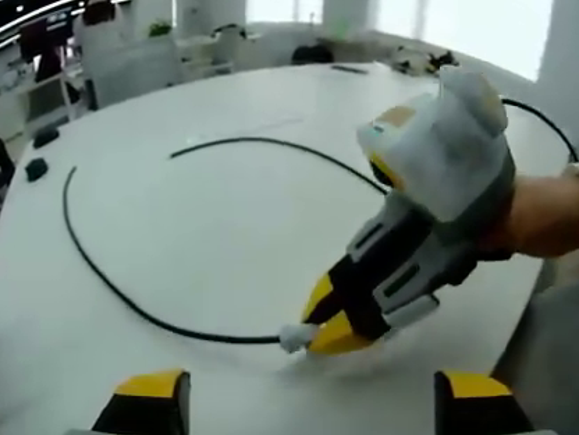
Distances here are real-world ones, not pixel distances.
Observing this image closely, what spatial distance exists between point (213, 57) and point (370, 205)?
2.972 meters

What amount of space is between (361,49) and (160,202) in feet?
7.762

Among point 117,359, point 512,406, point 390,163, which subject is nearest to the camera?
point 512,406

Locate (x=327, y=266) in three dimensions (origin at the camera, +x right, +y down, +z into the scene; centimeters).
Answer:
(4.1, 5.3, 31.2)

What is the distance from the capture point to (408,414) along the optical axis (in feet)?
0.599

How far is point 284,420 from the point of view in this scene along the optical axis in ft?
0.608

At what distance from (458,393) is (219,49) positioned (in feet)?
11.002

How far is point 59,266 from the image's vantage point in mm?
297

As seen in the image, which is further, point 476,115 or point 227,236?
point 227,236

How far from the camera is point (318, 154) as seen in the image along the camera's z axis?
1.701 feet

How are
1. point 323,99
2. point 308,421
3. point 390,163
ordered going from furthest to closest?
1. point 323,99
2. point 308,421
3. point 390,163

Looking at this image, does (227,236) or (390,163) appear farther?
(227,236)

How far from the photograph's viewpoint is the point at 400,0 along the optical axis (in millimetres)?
2039

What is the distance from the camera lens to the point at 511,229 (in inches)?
5.49

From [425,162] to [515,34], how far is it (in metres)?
2.521

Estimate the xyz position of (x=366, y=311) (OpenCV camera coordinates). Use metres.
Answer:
(0.048, 0.059, 0.175)

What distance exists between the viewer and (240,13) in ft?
12.203

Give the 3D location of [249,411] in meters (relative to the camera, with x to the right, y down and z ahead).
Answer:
(-0.033, 0.148, 0.190)

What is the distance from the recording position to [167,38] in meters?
1.175

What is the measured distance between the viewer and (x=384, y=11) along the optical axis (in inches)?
87.24

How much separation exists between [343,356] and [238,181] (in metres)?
0.299

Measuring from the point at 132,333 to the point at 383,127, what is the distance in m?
0.270

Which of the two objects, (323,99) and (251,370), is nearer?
(251,370)
